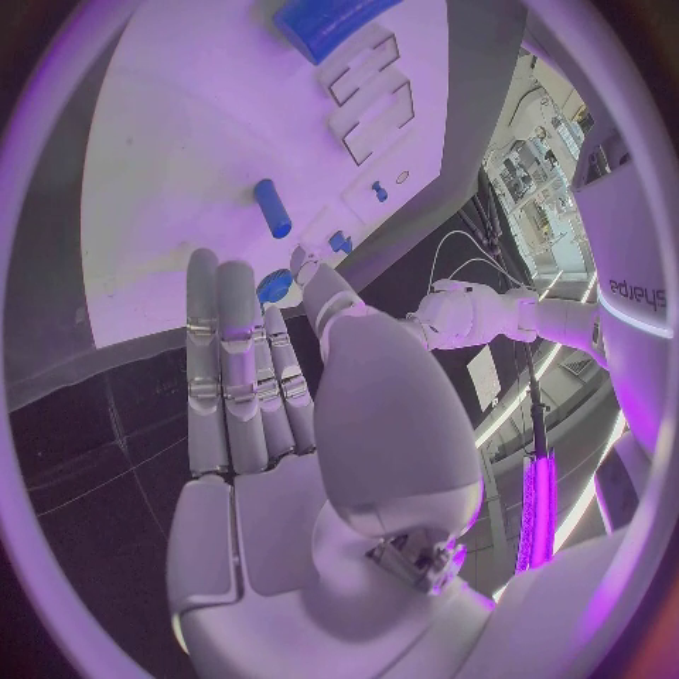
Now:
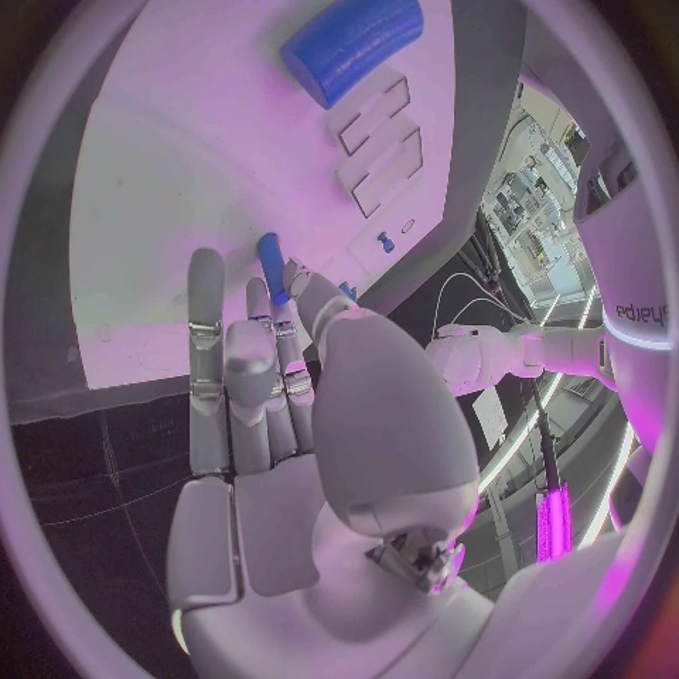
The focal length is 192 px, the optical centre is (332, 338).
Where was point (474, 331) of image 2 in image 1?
[469, 288]
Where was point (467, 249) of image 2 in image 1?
[468, 209]
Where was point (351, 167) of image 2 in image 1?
[342, 117]
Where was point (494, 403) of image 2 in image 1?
[488, 367]
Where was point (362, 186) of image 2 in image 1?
[353, 134]
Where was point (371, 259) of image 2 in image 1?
[365, 208]
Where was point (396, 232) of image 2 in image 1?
[390, 182]
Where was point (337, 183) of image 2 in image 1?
[329, 132]
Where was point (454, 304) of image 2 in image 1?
[451, 261]
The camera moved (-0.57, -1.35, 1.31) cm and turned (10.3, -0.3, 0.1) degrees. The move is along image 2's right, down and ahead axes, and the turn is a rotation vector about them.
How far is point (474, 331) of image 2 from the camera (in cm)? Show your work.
In image 1: (469, 288)
Lens distortion: too large to triangulate
Depth ~ 29.7 cm
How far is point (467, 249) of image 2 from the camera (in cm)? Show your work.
In image 1: (468, 209)
Lens distortion: too large to triangulate
Depth ~ 65.4 cm
